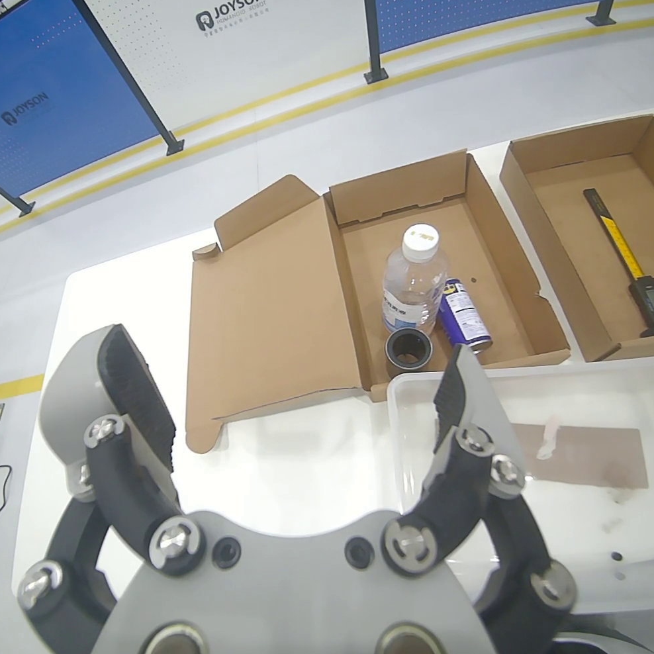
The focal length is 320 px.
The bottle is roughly 6 centimeters across.
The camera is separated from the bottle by 30 centimeters.
